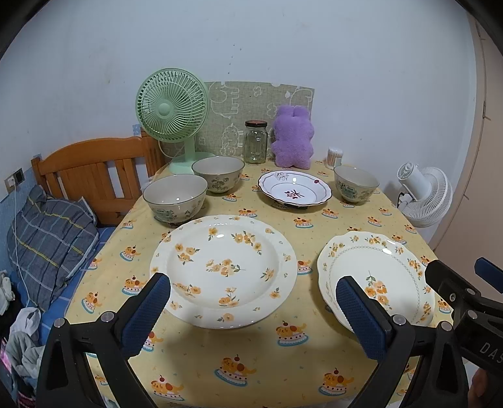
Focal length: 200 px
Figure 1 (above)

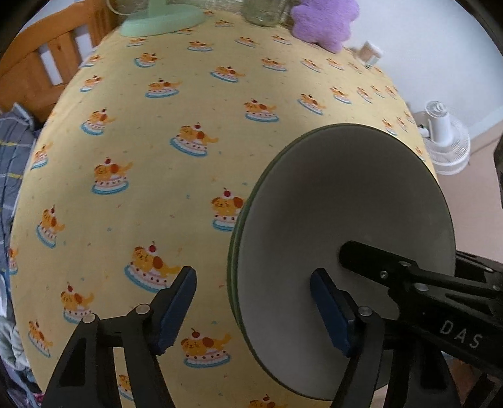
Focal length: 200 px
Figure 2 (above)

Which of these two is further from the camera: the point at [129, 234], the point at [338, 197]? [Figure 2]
the point at [129, 234]
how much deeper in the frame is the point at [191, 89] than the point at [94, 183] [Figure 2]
Just about 2.2 inches.
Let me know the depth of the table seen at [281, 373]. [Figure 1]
Its depth is about 6.1 inches.
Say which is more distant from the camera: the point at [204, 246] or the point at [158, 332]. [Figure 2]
I think the point at [204, 246].
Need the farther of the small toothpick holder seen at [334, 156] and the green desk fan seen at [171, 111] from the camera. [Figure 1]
The small toothpick holder, I'd say.
